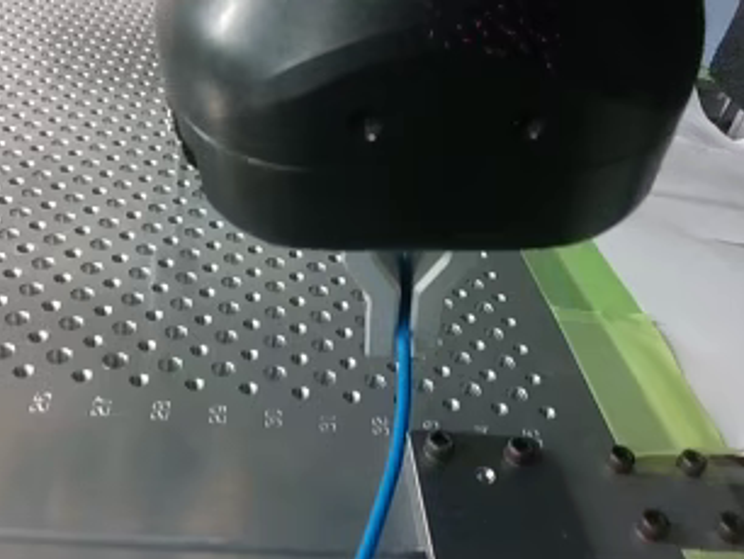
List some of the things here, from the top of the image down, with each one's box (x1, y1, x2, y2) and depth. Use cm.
- green tape: [525, 243, 732, 457]; 32.2 cm
- black screw: [423, 430, 455, 462]; 25.7 cm
- black screw: [503, 437, 540, 467]; 26.8 cm
- black screw: [608, 445, 637, 474]; 27.3 cm
- black screw: [676, 450, 708, 479]; 27.9 cm
- black screw: [637, 508, 671, 542]; 25.5 cm

